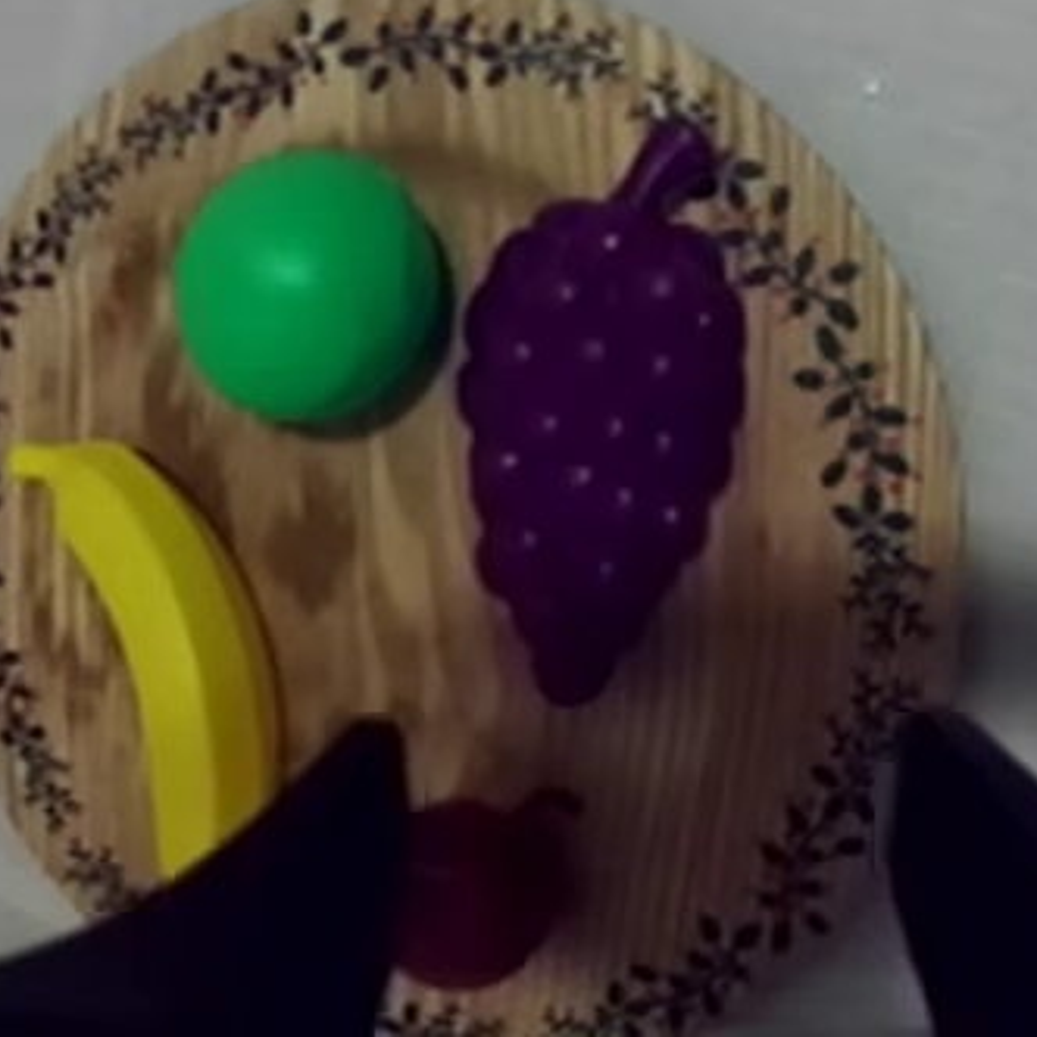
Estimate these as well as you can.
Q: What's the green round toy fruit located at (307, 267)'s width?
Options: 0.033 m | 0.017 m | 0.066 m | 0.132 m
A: 0.066 m
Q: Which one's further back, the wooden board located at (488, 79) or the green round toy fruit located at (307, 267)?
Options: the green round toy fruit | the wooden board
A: the wooden board
